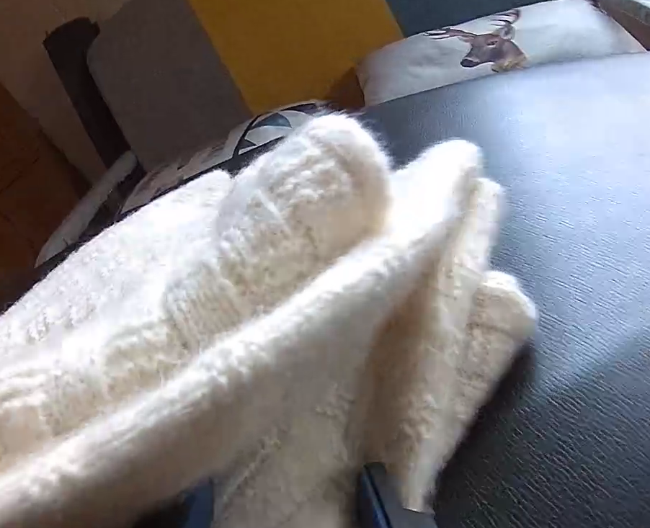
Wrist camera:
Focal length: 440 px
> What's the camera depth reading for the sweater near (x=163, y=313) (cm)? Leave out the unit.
10
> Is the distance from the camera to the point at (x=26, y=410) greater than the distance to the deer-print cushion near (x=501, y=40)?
No
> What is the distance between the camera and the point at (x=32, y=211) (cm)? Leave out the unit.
131
